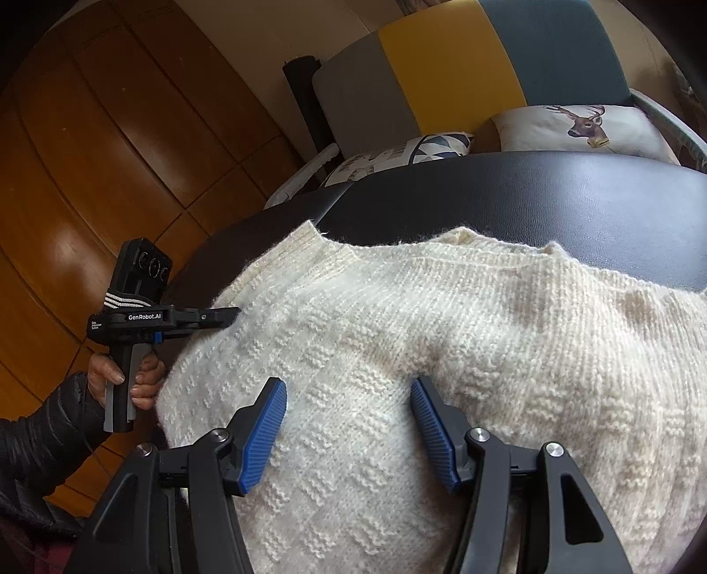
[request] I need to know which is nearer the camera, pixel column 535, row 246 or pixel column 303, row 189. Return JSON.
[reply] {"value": "pixel column 535, row 246"}
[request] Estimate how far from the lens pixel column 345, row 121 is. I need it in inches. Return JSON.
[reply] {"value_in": 34.8}
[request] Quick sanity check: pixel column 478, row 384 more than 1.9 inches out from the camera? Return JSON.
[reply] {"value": true}
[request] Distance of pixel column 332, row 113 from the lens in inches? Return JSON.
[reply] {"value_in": 35.1}
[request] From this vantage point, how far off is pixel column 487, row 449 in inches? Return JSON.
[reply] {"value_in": 2.6}
